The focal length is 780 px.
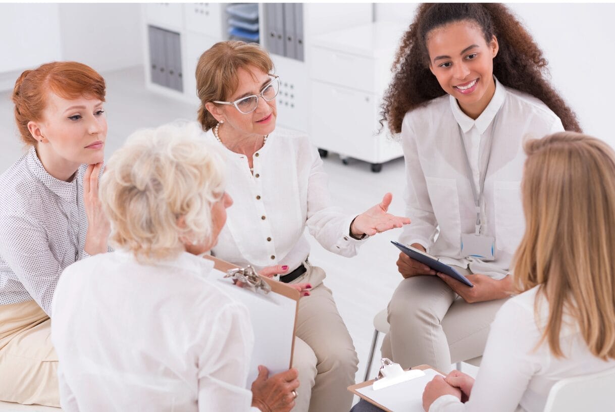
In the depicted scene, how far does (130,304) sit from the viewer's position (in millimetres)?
1393

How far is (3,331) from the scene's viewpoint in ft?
6.68

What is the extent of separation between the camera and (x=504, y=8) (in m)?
2.39

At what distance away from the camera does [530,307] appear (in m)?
1.36

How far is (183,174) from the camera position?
136 cm

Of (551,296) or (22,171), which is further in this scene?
(22,171)

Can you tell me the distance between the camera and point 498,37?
2.38 meters

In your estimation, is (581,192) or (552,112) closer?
(581,192)

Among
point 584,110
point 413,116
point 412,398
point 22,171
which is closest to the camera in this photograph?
point 412,398

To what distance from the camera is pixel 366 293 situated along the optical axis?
3408mm

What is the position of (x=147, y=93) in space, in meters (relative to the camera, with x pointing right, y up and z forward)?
(-1.30, 0.91, 6.31)

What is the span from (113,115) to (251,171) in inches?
148

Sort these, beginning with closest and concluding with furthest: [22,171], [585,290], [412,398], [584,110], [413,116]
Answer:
[585,290] → [412,398] → [22,171] → [413,116] → [584,110]

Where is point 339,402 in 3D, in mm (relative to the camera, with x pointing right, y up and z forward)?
(88, -540, 2143)

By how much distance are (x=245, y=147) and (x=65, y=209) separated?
539 millimetres

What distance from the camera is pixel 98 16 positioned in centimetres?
667

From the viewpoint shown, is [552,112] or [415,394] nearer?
[415,394]

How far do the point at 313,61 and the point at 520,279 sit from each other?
3.40 m

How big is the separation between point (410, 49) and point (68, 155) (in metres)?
1.12

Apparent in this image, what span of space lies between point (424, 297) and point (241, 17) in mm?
3557

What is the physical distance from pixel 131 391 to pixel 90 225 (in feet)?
2.45

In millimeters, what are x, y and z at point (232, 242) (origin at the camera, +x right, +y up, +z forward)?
(-214, -105, 2223)

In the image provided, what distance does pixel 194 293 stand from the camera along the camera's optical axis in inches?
54.7
